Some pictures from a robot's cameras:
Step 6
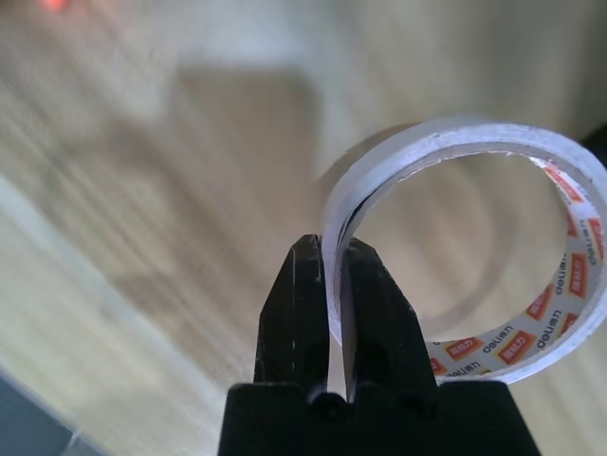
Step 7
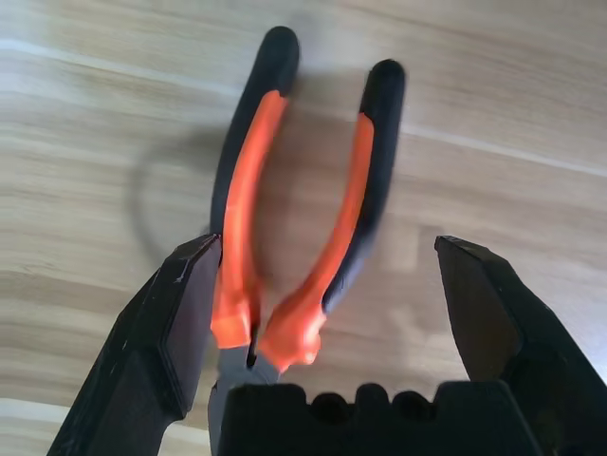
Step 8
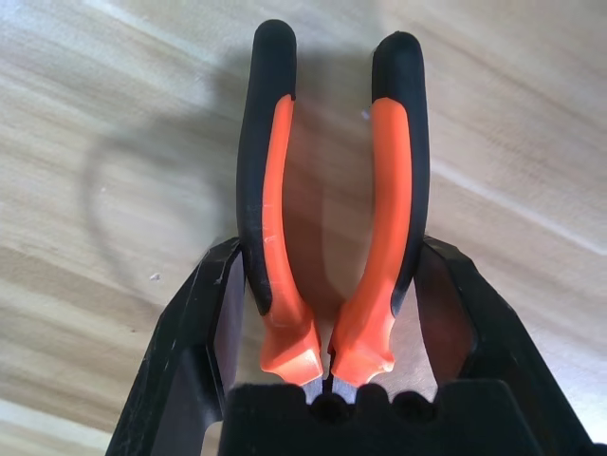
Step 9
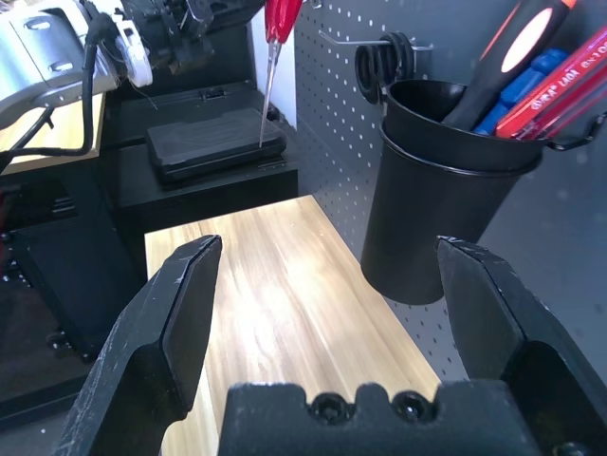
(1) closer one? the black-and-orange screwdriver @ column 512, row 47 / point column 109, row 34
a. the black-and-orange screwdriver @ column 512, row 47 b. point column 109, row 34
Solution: a. the black-and-orange screwdriver @ column 512, row 47
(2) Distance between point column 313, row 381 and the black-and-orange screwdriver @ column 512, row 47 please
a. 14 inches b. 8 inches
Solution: a. 14 inches
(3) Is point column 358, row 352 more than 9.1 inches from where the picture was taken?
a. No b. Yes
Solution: b. Yes
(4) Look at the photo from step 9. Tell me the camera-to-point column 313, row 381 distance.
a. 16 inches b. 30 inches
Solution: a. 16 inches
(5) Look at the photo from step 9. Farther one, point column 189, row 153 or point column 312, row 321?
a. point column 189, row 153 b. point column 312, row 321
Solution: a. point column 189, row 153
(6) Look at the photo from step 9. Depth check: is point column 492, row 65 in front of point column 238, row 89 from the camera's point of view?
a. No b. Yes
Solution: b. Yes
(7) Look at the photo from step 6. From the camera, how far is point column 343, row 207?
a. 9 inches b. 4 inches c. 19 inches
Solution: b. 4 inches
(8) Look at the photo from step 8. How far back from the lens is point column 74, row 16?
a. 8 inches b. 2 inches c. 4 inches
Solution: c. 4 inches
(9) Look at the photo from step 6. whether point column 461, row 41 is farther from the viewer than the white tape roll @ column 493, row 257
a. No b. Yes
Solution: a. No
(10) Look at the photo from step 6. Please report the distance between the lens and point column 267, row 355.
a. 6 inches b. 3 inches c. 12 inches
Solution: b. 3 inches
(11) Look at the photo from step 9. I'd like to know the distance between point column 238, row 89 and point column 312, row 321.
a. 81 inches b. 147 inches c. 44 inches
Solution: c. 44 inches
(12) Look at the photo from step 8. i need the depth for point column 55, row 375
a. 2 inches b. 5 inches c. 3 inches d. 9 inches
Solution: b. 5 inches
